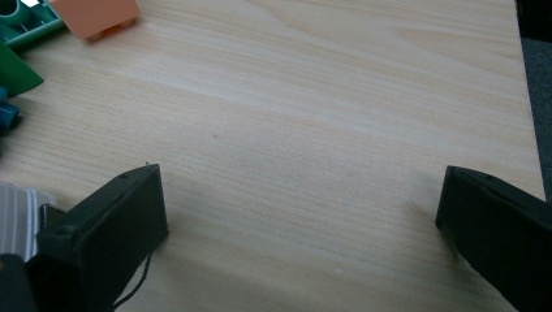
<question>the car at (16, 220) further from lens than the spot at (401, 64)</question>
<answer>no</answer>
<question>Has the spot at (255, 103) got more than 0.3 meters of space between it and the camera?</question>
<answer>no</answer>
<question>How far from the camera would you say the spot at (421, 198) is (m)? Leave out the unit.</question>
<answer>0.102</answer>
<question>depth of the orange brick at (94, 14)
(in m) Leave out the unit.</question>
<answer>0.127</answer>
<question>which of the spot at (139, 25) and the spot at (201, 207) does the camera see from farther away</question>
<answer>spot at (139, 25)</answer>
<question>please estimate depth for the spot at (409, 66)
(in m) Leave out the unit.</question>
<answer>0.131</answer>
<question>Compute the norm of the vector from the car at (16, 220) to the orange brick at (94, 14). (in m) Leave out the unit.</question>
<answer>0.096</answer>
